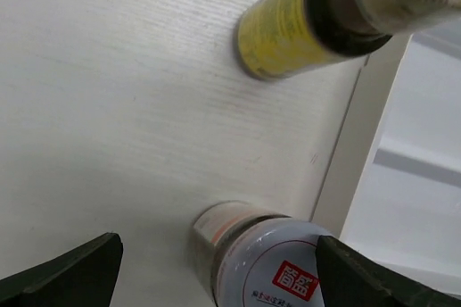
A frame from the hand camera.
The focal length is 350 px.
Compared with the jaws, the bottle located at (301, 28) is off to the right.
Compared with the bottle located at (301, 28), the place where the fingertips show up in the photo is lower.
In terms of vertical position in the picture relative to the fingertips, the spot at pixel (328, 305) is further down.
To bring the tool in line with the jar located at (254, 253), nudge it right.
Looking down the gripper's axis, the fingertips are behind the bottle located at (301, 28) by 4 cm.
